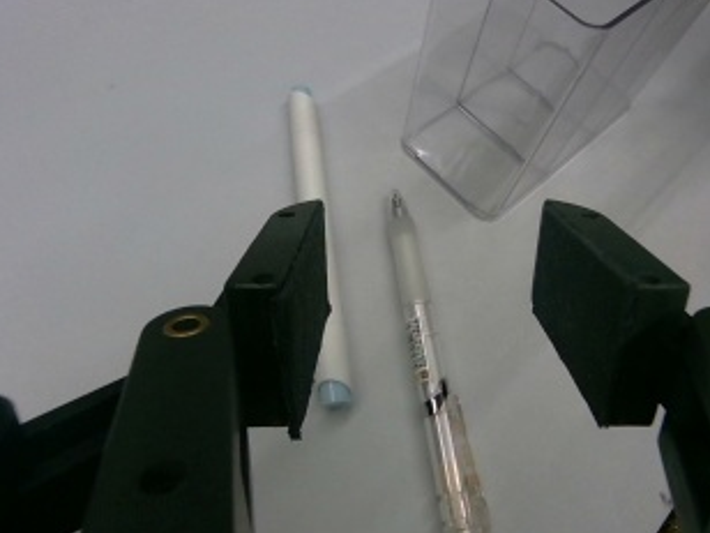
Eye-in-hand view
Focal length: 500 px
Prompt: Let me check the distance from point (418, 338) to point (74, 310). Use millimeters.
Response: ~128 mm

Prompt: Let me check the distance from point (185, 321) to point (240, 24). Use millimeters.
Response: ~239 mm

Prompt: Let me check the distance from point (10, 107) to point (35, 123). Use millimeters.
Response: ~15 mm

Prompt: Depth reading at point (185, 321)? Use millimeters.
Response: ~76 mm

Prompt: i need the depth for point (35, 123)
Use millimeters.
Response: ~231 mm

